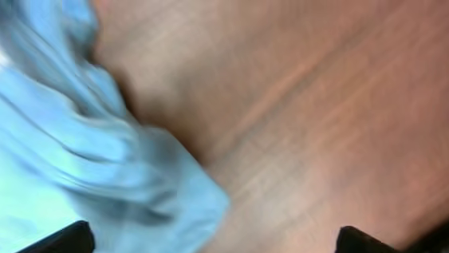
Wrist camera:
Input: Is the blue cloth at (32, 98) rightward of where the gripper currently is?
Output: No
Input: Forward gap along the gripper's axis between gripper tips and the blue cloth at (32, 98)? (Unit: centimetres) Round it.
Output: 10 centimetres
